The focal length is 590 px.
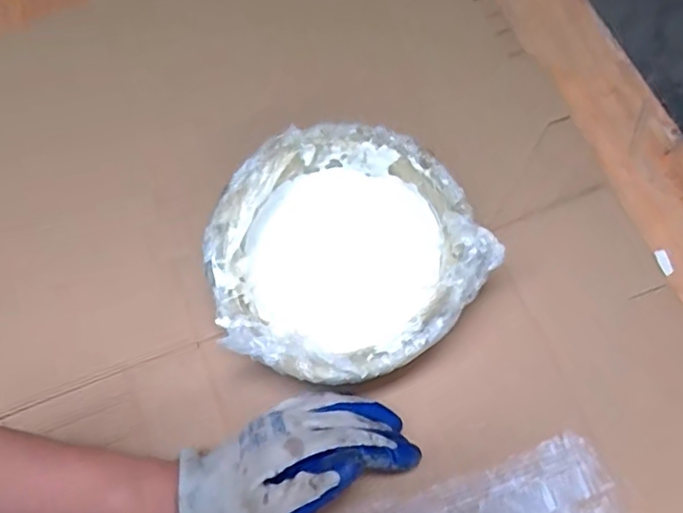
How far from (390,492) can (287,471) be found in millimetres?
101

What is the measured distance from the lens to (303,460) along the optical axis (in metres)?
0.373

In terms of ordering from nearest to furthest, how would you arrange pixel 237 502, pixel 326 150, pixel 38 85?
pixel 237 502 < pixel 326 150 < pixel 38 85

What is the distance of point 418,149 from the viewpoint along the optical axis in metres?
0.451

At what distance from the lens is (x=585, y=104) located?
0.575 meters

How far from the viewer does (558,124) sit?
1.748 ft

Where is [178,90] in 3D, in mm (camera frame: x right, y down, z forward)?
(-254, -257, 916)

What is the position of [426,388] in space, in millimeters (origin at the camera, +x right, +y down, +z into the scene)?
(66, 102, 456)

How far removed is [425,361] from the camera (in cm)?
46.1

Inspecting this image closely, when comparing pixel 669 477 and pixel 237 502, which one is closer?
pixel 237 502

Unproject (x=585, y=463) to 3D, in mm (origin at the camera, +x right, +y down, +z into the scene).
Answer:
(177, 150, 428)

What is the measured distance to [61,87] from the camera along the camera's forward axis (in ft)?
2.282

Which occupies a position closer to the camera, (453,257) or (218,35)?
(453,257)

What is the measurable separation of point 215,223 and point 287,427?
155 mm

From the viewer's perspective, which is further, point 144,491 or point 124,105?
point 124,105

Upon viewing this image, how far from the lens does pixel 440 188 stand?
1.460ft

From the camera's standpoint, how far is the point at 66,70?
0.682 meters

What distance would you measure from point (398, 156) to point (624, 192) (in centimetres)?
23.5

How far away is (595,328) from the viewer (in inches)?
18.08

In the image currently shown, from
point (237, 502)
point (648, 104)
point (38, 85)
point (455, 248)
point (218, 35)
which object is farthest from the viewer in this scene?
point (218, 35)

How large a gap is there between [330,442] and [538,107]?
1.190 ft

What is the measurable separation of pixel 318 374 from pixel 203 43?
586 millimetres

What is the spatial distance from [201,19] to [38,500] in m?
0.614
